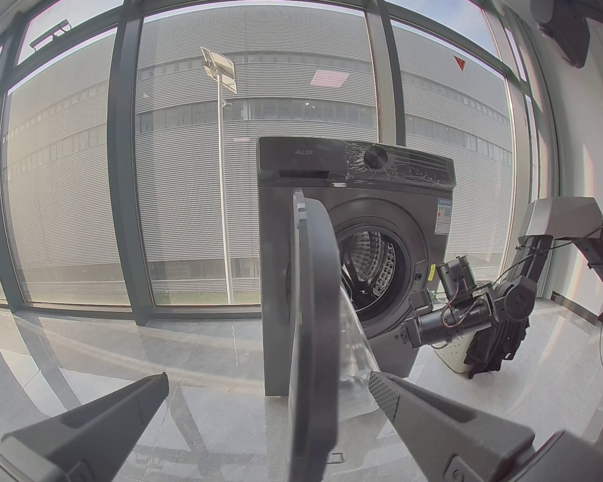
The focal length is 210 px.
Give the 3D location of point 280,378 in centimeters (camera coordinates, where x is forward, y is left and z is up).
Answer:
(62.1, 5.6, -45.6)

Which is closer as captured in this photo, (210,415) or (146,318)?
(210,415)

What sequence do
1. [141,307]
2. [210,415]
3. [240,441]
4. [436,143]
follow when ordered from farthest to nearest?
[436,143], [141,307], [210,415], [240,441]

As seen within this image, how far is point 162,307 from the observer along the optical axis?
1.14 m

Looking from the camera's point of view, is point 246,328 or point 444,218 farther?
point 246,328

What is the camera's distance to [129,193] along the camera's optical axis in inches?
36.59

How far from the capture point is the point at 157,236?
3.502 ft

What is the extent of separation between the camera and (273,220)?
0.52 m

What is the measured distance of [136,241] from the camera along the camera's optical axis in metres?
0.99

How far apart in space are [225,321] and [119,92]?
1.43 m

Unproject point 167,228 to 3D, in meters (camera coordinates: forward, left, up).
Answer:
(1.073, 0.753, 0.086)

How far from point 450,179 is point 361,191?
0.31 m

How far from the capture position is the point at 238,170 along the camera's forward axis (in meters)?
1.10

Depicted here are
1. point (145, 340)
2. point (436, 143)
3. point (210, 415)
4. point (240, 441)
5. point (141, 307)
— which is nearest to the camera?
point (240, 441)

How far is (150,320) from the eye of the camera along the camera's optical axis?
3.475 feet

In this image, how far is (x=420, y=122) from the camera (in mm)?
1223

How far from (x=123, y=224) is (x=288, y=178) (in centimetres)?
95.8

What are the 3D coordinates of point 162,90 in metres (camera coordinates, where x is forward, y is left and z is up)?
(0.922, 0.728, 0.883)

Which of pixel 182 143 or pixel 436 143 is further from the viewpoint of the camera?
pixel 436 143

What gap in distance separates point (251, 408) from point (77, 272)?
57.39 inches

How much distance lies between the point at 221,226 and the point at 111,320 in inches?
38.65

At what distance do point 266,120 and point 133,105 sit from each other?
0.78m

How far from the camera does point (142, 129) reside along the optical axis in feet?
3.09
